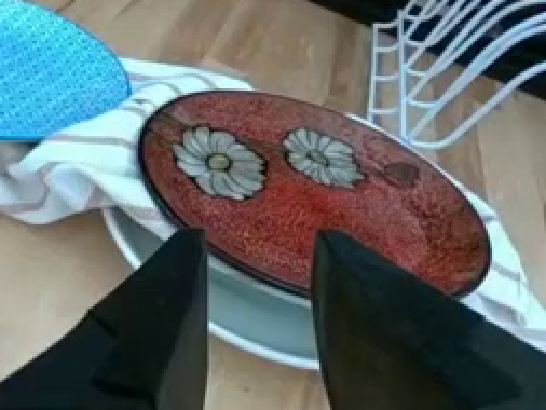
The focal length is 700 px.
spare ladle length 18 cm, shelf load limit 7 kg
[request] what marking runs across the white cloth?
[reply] The cloth has thin darker stripes on it.
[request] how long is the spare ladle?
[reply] The spare ladle is 18 cm long.
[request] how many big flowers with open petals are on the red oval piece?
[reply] There are two open flowers on it.
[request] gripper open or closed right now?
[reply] It's open.
[request] Could you estimate how much farther the point at 346,74 is from the camera than the point at 292,160? In inches, please. A rough figure will do. Format: JSON
[reply] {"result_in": 10}
